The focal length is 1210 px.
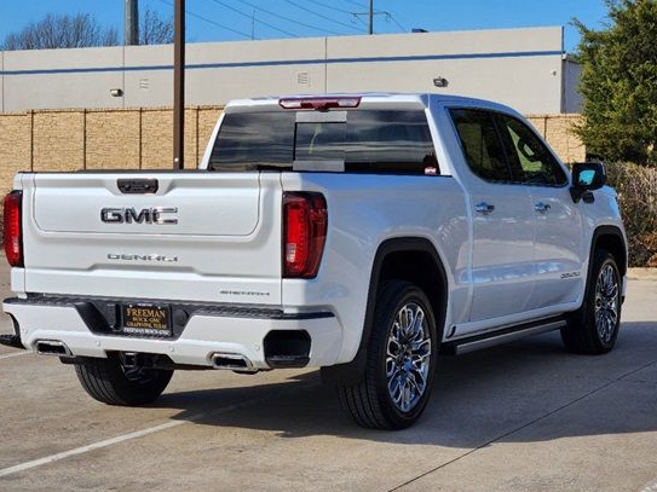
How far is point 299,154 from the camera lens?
27.8 feet

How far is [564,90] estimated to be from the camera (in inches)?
1570

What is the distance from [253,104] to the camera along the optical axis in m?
8.70

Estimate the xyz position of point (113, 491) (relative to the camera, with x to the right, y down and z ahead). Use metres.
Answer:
(-1.07, 1.22, 5.99)

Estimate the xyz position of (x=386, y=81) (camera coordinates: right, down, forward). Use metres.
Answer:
(2.04, -5.78, 42.50)

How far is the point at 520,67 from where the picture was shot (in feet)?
131

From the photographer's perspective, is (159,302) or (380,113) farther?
(380,113)

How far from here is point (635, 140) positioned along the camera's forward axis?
27326mm

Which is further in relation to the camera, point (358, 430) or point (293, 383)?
point (293, 383)

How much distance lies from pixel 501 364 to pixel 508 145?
76.4 inches

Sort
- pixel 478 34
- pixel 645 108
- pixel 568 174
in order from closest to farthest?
pixel 568 174 → pixel 645 108 → pixel 478 34

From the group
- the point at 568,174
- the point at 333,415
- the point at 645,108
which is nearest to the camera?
the point at 333,415

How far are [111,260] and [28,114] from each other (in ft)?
91.6

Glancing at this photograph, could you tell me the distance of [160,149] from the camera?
1263 inches

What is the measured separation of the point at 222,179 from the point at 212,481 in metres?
1.59

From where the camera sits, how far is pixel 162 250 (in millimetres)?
6699

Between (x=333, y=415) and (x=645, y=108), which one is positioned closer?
(x=333, y=415)

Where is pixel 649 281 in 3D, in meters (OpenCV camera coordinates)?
(4.57, 0.50, 17.26)

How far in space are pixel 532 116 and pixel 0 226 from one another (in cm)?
1215

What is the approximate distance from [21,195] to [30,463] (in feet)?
5.40

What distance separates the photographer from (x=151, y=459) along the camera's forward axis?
21.8 feet

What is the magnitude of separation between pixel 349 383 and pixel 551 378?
284cm

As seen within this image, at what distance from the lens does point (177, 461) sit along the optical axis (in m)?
6.60
